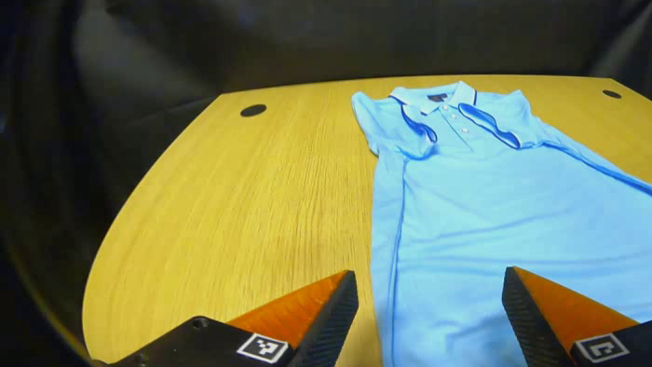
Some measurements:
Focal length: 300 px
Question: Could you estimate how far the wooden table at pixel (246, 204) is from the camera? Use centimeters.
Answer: 33.1 cm

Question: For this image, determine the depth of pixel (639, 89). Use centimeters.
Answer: 42.7 cm

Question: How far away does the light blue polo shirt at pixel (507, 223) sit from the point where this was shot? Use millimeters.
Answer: 238 mm

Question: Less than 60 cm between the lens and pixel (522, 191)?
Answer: yes

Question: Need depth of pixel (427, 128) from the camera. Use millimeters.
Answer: 367 mm

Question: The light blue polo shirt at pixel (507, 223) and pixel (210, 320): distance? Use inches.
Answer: 10.1 in

